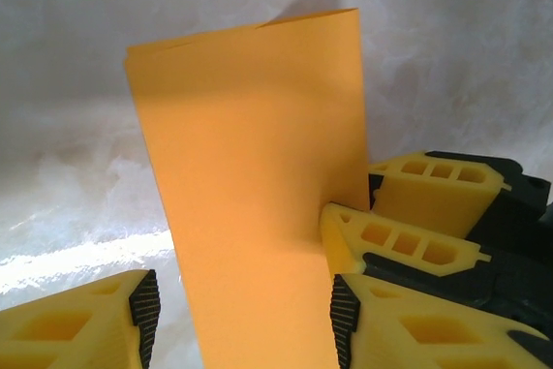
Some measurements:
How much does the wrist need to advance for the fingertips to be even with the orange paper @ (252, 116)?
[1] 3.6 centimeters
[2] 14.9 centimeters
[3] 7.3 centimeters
3
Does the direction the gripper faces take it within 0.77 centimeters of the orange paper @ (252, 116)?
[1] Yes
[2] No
2
